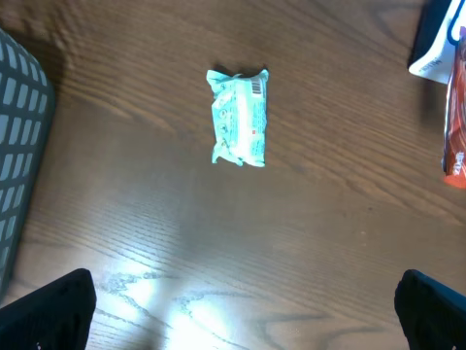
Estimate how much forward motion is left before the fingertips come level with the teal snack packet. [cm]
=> about 31.7 centimetres
